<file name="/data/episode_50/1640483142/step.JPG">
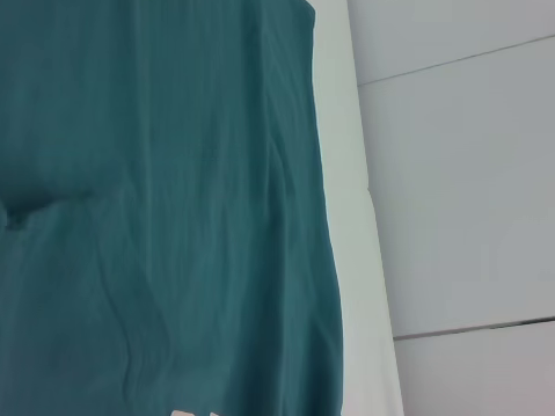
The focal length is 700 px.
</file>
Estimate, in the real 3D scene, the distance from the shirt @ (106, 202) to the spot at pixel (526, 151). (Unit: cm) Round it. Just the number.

78

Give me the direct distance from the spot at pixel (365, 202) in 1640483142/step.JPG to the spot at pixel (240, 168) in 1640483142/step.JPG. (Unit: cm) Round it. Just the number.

48

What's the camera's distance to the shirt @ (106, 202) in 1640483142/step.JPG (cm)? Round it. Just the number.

28

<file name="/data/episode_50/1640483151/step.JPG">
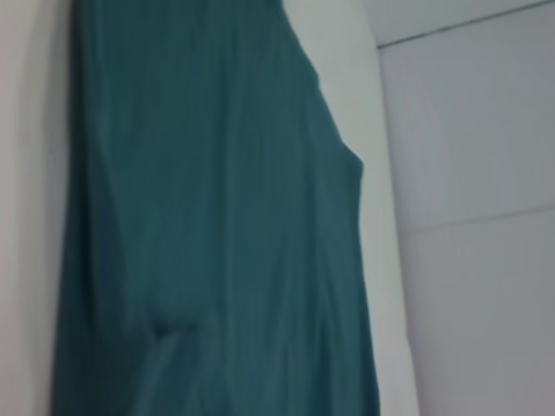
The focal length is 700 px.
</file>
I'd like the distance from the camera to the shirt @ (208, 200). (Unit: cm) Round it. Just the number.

39

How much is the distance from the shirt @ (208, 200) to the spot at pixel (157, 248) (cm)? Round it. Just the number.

8

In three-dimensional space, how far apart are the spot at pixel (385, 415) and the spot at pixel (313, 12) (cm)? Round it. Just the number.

44

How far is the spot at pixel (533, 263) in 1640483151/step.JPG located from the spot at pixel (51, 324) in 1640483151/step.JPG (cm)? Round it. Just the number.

90

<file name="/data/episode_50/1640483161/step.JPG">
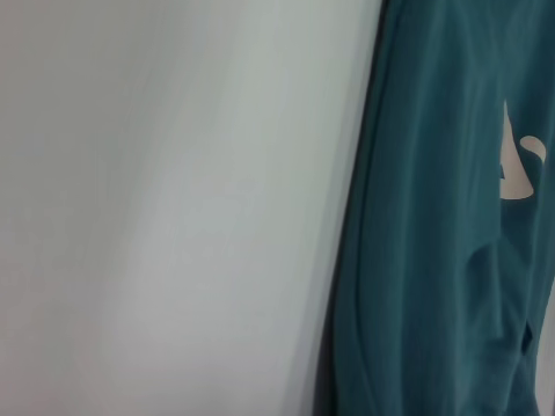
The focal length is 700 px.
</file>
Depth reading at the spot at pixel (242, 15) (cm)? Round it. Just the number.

13

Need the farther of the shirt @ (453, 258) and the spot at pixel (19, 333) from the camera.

shirt @ (453, 258)

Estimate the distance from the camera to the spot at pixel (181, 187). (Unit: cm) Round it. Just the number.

12

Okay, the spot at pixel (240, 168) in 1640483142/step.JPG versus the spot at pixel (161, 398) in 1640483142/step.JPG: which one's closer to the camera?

spot at pixel (161, 398) in 1640483142/step.JPG

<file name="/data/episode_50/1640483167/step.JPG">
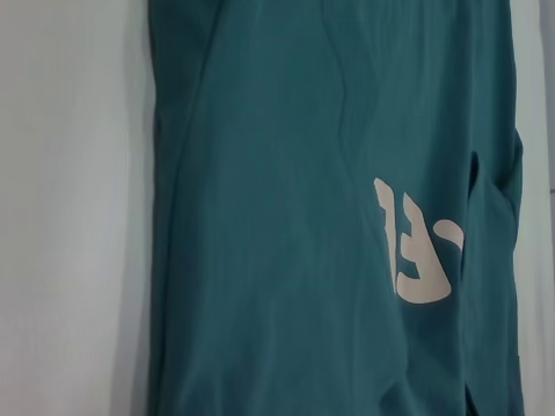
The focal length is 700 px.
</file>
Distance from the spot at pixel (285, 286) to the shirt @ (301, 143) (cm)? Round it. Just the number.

5

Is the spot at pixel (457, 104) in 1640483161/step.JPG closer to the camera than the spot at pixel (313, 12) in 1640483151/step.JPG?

yes

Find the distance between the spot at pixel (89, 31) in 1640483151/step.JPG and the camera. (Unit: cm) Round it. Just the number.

29

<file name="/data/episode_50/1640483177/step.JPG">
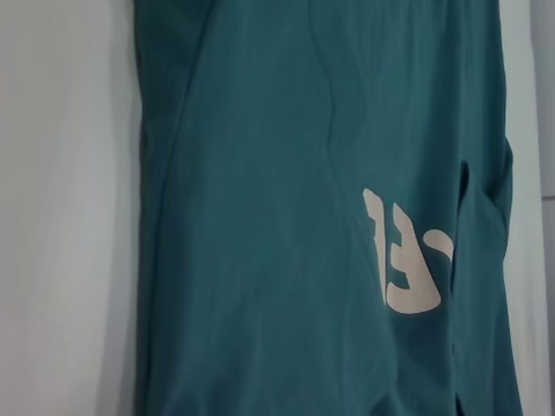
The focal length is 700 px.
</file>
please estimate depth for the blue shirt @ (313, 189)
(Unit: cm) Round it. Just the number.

25

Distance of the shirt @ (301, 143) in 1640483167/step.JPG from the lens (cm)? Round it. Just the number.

23

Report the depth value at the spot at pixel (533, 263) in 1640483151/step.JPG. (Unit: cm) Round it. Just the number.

102

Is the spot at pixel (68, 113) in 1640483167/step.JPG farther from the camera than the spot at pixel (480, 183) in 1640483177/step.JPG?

no

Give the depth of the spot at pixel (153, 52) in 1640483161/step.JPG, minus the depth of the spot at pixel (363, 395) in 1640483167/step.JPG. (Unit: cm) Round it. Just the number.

-16

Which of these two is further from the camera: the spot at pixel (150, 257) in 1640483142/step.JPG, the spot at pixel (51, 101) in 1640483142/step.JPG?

spot at pixel (150, 257) in 1640483142/step.JPG

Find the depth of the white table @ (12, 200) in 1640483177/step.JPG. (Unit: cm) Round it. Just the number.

14

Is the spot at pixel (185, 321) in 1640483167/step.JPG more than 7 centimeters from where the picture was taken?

yes

